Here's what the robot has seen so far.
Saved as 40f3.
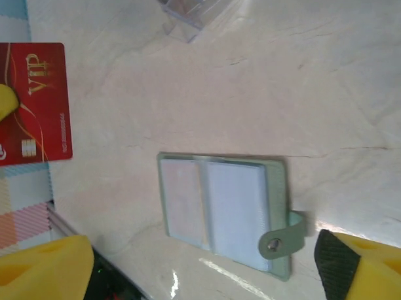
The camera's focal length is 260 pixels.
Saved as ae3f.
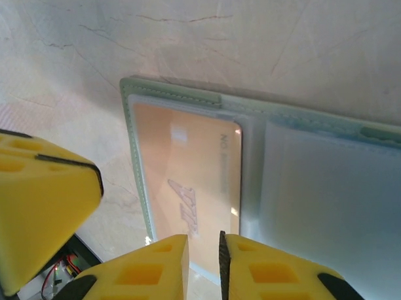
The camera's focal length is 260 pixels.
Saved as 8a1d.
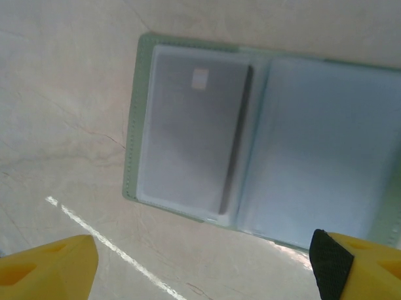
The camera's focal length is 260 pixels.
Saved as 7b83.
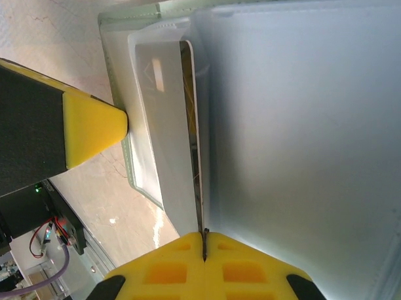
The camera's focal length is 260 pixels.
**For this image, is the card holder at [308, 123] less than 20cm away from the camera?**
yes

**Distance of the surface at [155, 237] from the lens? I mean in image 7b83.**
18.4cm

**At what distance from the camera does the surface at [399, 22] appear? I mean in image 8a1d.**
11.7cm

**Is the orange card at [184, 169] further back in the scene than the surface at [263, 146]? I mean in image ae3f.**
yes

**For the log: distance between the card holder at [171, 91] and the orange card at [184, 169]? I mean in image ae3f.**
3.5cm

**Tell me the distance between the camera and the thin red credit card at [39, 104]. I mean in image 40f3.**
17.5cm

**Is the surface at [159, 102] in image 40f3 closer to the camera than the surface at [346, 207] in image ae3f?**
no

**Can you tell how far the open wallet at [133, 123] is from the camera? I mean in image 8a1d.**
16.5cm

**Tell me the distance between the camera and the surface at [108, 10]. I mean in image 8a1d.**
15.5cm

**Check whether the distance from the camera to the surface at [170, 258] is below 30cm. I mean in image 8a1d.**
yes

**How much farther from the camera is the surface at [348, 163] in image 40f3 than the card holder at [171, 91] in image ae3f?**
6.5cm

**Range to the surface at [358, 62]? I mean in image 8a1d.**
12.4cm

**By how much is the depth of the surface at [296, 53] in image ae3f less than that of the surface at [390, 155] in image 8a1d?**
5.5cm

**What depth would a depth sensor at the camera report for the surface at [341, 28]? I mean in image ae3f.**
6.2cm

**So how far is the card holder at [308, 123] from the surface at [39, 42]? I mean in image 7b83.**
22.7cm

